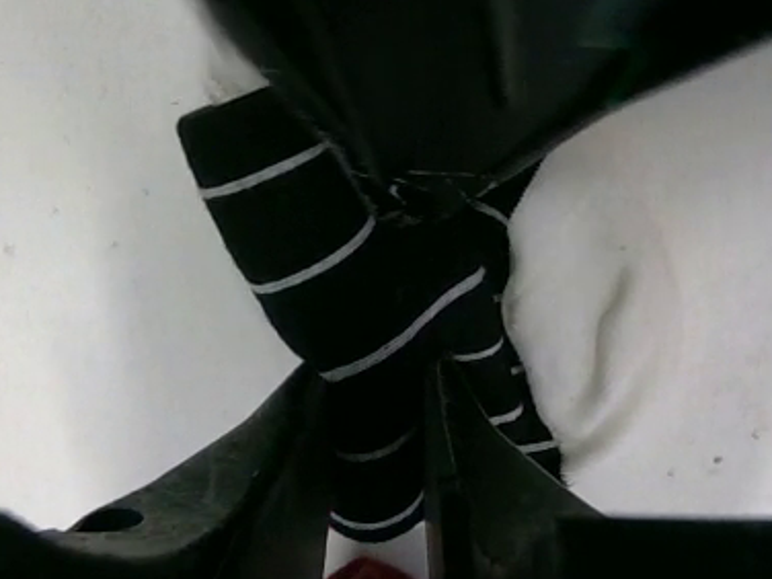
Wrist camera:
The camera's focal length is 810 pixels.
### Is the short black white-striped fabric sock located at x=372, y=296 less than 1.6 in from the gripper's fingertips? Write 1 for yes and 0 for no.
1

